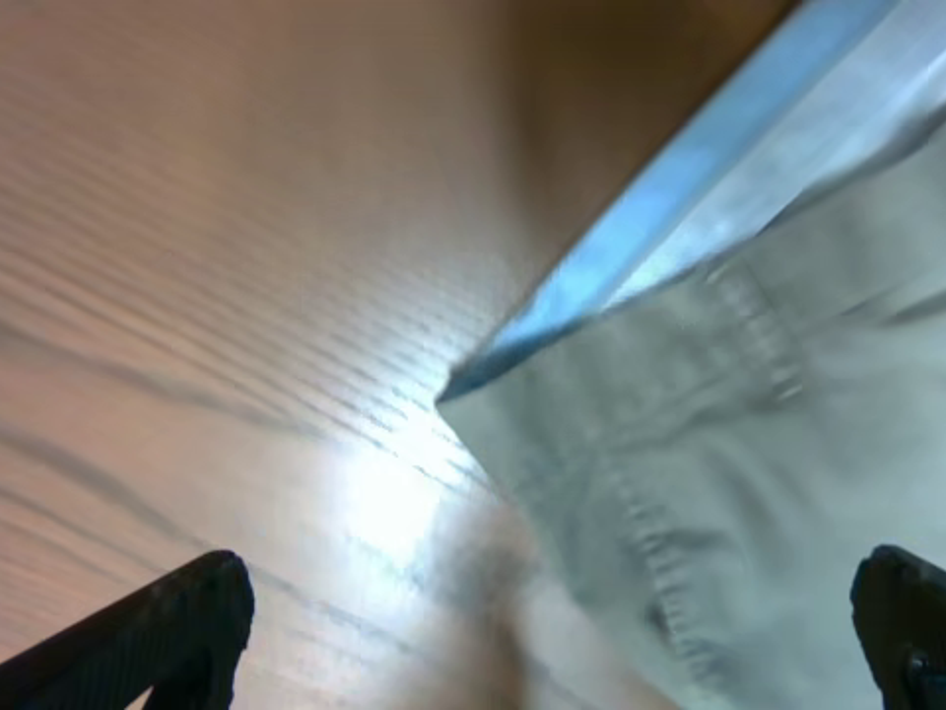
Query: what sideways move puts the gripper in line with the cloth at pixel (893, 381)?
Result: Right by 0.118 meters.
Query: Given the gripper's current pointing direction, how far ahead of the fingertips is the cloth?
Result: 0.124 meters.
